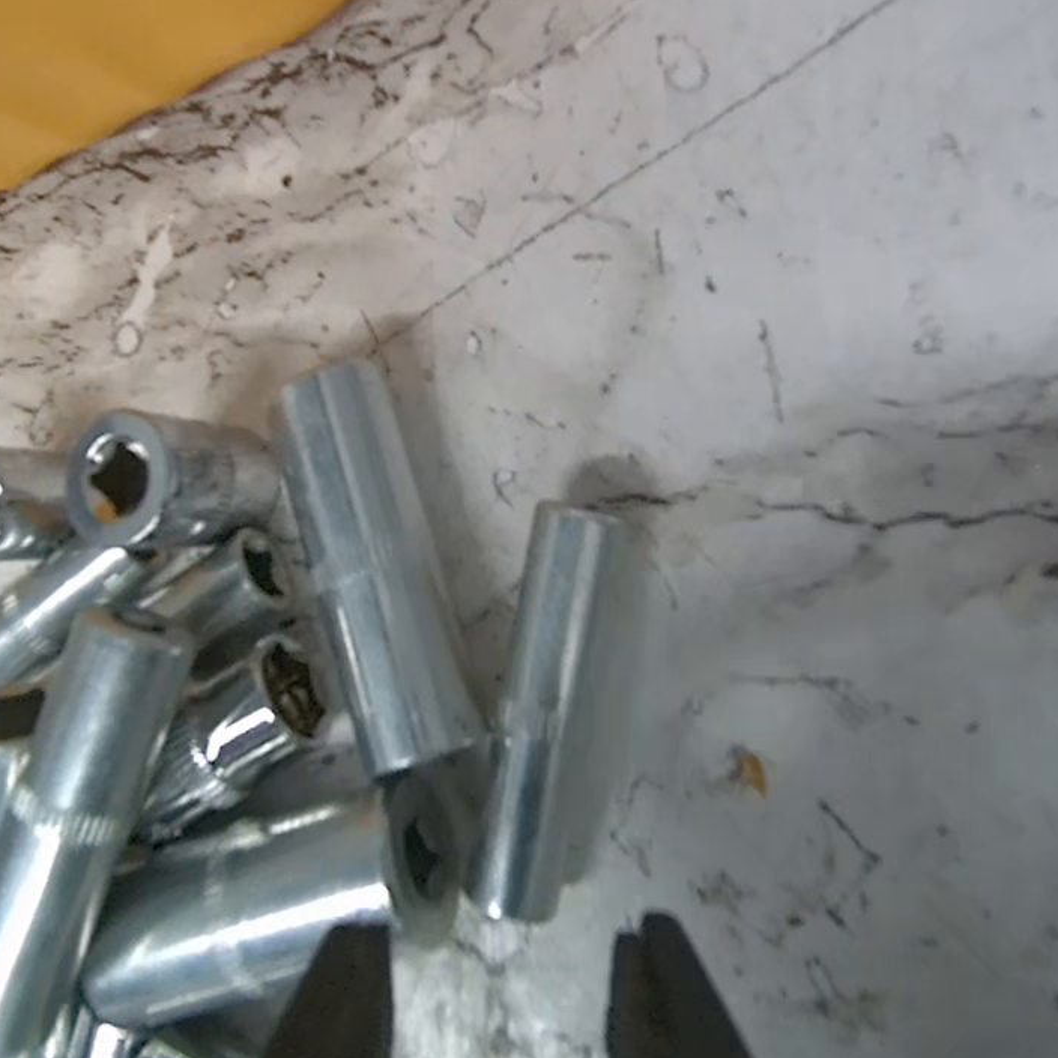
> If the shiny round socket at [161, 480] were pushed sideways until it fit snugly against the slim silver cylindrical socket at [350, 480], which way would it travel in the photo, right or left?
Right
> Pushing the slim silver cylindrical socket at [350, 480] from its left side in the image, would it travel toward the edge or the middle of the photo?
The middle
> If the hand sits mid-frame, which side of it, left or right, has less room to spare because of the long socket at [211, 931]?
Left
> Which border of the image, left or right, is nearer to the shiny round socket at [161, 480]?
Left
